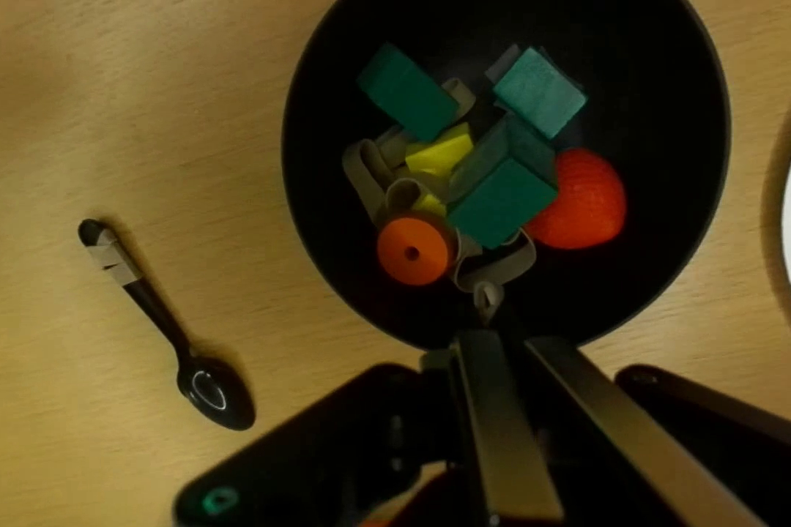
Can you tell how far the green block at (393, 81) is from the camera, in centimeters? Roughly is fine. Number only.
23
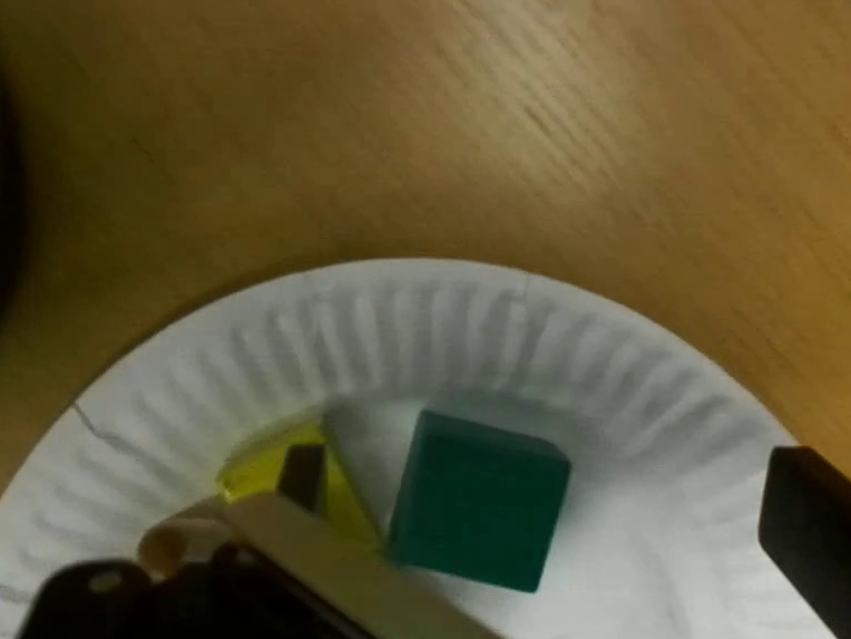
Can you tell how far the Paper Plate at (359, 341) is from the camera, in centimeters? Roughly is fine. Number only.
20
